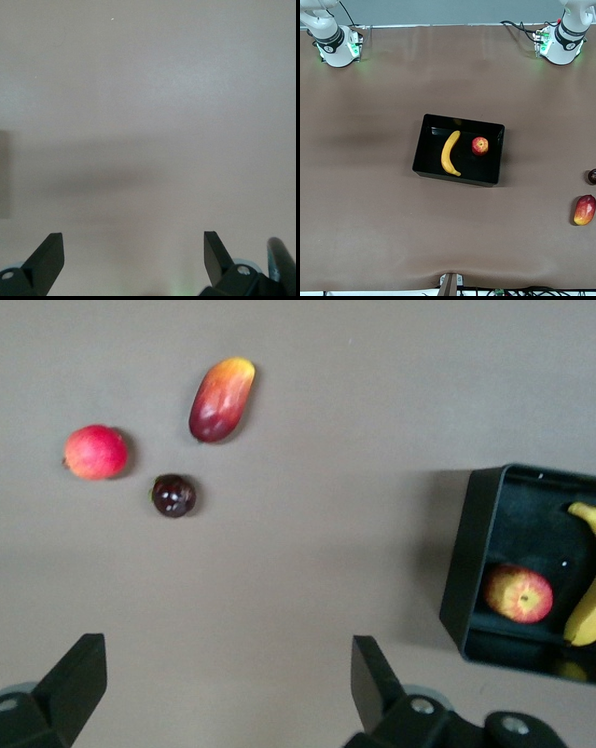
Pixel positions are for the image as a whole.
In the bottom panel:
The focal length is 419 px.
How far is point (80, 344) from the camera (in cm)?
59.3
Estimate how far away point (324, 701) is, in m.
0.62
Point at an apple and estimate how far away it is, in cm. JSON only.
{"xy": [519, 594], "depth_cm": 51.5}
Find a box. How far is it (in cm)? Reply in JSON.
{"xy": [467, 558], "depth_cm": 52.8}
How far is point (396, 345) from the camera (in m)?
0.56
